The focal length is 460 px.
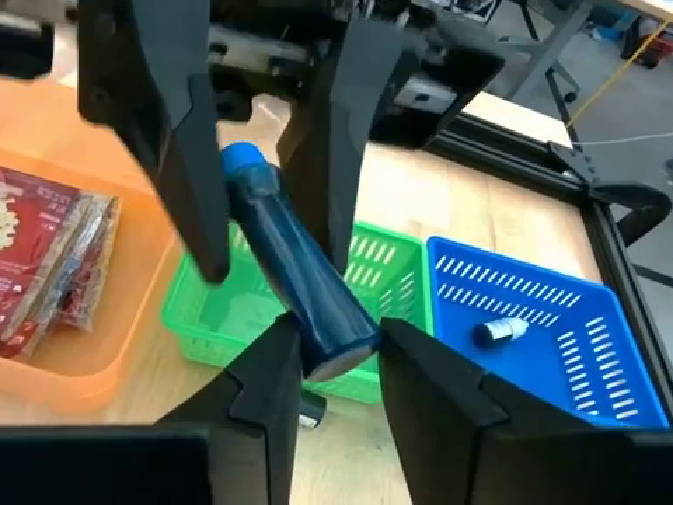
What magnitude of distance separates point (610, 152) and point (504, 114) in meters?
2.341

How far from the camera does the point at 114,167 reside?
0.326 metres

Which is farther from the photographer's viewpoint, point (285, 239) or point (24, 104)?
point (24, 104)

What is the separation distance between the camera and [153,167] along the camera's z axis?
0.396 ft

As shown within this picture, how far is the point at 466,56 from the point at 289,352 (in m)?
0.137

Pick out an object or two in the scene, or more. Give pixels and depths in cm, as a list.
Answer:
- green basket (390, 281): 33.1 cm

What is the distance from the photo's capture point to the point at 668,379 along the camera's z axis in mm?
377

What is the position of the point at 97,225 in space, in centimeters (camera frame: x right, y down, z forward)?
(-14.7, -1.7, 26.4)

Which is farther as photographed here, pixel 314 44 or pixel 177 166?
pixel 314 44

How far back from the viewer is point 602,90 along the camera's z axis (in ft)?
9.855

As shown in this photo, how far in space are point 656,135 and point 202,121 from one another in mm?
3422

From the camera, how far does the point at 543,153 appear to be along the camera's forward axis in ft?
1.741

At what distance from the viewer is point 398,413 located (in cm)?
8.9

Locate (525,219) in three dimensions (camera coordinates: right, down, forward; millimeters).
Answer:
(187, -33, 471)

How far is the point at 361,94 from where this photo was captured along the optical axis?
13.4cm

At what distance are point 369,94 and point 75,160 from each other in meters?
0.280

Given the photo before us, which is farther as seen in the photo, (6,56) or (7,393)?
(7,393)

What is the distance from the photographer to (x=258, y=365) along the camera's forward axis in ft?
0.249
